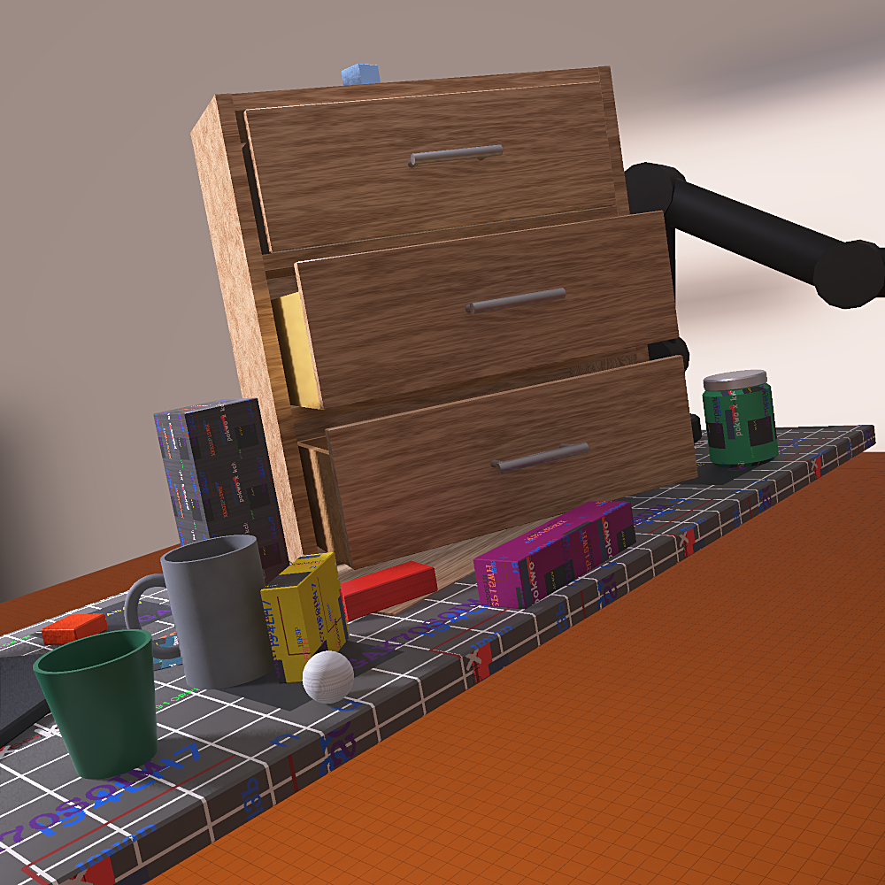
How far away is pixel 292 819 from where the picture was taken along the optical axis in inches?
91.80

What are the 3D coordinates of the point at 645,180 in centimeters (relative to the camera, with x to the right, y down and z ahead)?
(27.8, -35.7, 131.2)

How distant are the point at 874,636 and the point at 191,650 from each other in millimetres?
2588

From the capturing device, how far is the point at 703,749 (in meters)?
2.339

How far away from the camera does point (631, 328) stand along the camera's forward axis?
1.028 meters

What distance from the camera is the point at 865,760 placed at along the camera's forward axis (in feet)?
7.115

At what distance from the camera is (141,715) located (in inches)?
23.94

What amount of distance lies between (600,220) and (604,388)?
0.574 ft

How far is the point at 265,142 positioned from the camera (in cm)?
94.9

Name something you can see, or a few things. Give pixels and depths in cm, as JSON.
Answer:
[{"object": "box", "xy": [304, 613], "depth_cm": 70.3}, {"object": "jar", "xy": [740, 419], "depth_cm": 115.8}]

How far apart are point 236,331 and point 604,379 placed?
0.413 m

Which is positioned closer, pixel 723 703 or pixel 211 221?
pixel 211 221

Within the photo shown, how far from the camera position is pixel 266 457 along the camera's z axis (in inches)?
35.31

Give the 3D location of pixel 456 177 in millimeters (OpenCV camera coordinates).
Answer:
(15, -285, 1030)

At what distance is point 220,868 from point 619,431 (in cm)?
164.8

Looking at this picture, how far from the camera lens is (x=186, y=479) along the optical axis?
2.878 ft

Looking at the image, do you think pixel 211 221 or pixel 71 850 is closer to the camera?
pixel 71 850
